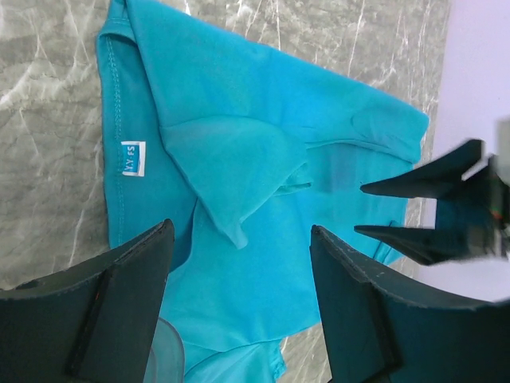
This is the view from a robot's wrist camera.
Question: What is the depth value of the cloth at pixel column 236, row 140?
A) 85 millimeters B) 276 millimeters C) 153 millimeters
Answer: B)

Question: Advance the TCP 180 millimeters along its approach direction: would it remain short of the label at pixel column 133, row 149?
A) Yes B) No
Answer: B)

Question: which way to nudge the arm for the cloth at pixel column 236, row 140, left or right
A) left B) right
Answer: A)

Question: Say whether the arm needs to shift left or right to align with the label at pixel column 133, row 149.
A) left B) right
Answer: A)

